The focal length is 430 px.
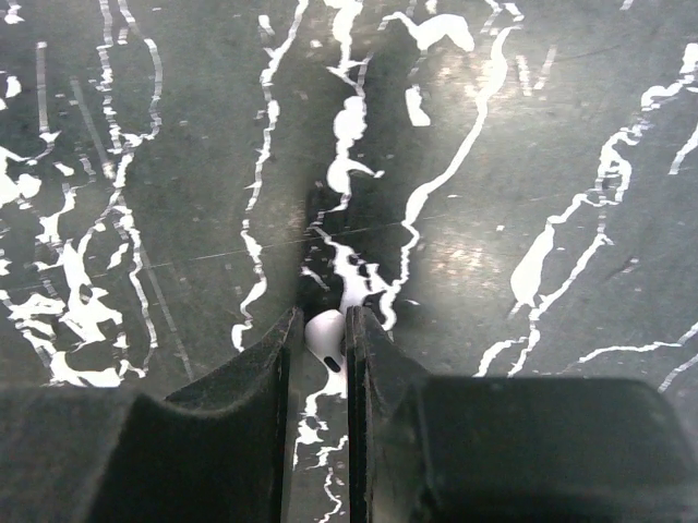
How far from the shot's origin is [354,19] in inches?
4.56

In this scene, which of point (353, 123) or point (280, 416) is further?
point (353, 123)

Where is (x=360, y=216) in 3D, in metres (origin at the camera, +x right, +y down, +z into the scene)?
(0.003, -0.016, 0.138)

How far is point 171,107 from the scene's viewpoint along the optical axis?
129 mm

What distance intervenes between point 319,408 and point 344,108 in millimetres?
113

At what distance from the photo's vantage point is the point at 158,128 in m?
0.13

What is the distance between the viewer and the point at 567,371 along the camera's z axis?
15.5cm

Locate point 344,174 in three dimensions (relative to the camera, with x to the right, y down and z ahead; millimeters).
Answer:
(-2, -28, 133)

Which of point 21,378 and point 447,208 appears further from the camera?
point 21,378

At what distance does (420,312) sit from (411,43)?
0.08 metres

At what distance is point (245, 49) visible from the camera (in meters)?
0.12

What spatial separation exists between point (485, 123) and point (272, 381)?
0.09 meters

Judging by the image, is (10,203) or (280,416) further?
(10,203)

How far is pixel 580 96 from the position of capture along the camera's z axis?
11.9 centimetres

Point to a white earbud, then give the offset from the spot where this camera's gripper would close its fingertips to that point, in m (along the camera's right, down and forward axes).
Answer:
(325, 342), offset (0.000, 0.010, 0.003)

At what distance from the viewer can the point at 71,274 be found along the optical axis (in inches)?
6.09

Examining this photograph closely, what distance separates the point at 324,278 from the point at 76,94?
0.313ft

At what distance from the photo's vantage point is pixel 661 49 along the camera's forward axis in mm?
113
